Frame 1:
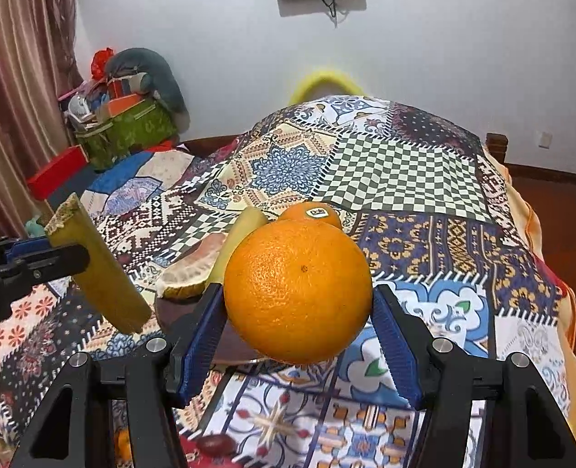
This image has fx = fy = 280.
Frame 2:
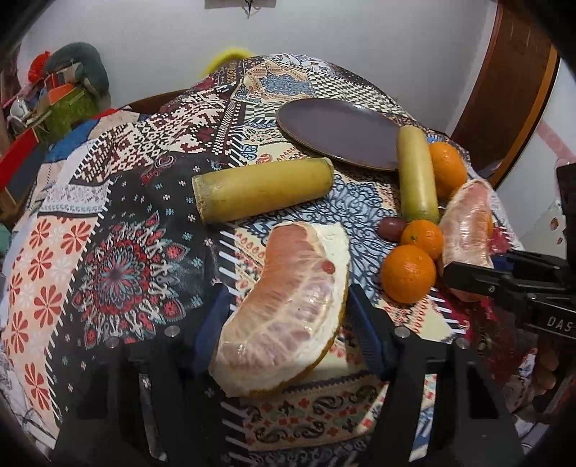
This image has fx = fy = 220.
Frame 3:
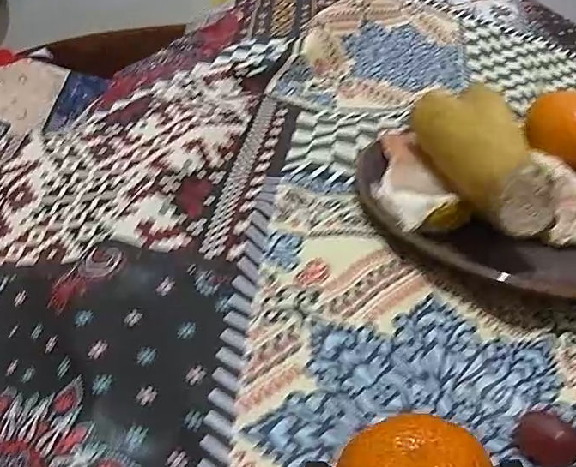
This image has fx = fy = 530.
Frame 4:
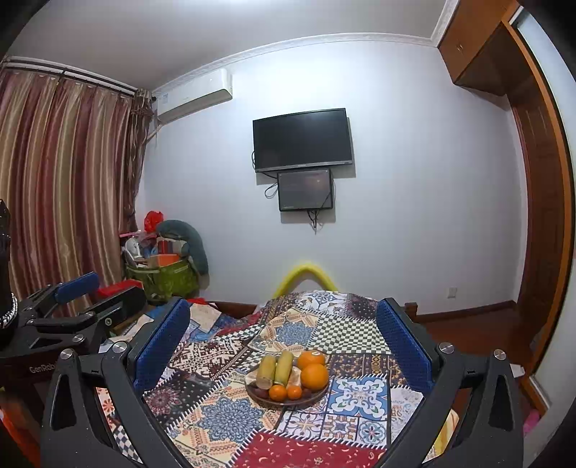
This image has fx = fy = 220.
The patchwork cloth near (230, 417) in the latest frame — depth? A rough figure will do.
The camera is separated from the patchwork cloth near (230, 417) in the latest frame by 326mm.
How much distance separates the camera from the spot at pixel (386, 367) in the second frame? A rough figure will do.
In camera coordinates, the spot at pixel (386, 367) in the second frame has a depth of 60mm.
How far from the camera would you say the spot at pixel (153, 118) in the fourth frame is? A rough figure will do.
The estimated depth of the spot at pixel (153, 118) in the fourth frame from the camera is 1899mm.
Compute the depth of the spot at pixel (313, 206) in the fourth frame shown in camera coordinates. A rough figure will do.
The camera's distance to the spot at pixel (313, 206) in the fourth frame shown comes out to 1542mm.
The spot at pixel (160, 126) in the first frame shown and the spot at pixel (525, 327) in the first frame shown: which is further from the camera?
Of the spot at pixel (160, 126) in the first frame shown and the spot at pixel (525, 327) in the first frame shown, the more remote from the camera is the spot at pixel (160, 126) in the first frame shown.
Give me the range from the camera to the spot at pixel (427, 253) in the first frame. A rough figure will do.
Measured from the camera, the spot at pixel (427, 253) in the first frame is 278mm away.
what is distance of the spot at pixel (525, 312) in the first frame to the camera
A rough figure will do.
Relative to the camera, the spot at pixel (525, 312) in the first frame sits at a depth of 198mm.
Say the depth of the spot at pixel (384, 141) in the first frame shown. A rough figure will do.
The depth of the spot at pixel (384, 141) in the first frame shown is 475mm.
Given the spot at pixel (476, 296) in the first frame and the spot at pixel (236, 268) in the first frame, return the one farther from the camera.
Comparing the spot at pixel (236, 268) in the first frame and the spot at pixel (476, 296) in the first frame, the more distant object is the spot at pixel (476, 296) in the first frame.
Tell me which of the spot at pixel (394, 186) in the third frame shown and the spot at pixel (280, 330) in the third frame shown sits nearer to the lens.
Comparing the spot at pixel (394, 186) in the third frame shown and the spot at pixel (280, 330) in the third frame shown, the smaller distance from the camera belongs to the spot at pixel (280, 330) in the third frame shown.
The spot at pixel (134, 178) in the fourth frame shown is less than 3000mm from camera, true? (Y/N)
Y
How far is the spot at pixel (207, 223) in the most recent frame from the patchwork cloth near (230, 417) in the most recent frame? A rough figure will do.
The direct distance between the spot at pixel (207, 223) in the most recent frame and the patchwork cloth near (230, 417) in the most recent frame works out to 1702mm.
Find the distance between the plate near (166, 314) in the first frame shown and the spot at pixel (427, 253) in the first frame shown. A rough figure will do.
The plate near (166, 314) in the first frame shown and the spot at pixel (427, 253) in the first frame shown sit about 273mm from each other.
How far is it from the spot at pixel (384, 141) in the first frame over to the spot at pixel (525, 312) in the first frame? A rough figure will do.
The straight-line distance between the spot at pixel (384, 141) in the first frame and the spot at pixel (525, 312) in the first frame is 376mm.
